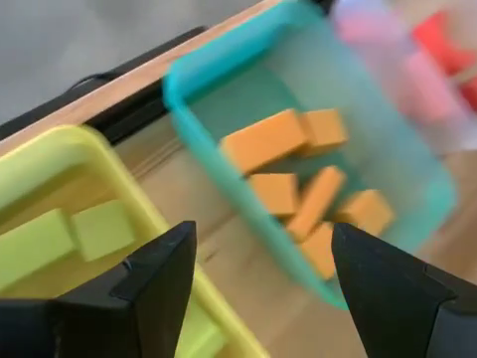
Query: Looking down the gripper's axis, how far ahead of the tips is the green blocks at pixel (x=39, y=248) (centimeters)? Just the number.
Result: 7.9
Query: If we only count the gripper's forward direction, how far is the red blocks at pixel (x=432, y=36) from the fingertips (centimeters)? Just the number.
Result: 24.1
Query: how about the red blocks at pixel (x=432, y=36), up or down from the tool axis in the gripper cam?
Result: up
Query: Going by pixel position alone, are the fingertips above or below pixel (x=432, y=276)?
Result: above
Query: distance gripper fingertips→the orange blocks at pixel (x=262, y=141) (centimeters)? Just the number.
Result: 13.1
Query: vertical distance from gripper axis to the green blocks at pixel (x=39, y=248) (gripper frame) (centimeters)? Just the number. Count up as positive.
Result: -5.3
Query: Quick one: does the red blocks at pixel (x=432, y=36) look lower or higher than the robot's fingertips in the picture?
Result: higher
